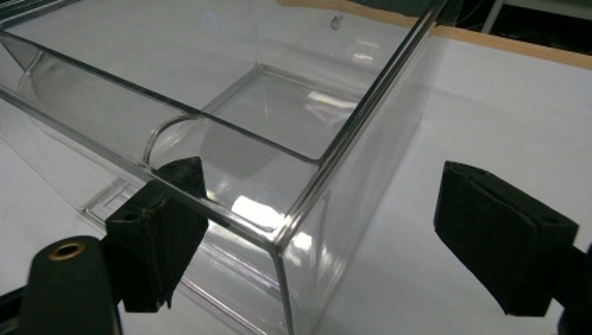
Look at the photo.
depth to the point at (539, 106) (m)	0.243
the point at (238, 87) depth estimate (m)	0.268
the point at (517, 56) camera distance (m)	0.294
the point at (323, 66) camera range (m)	0.268
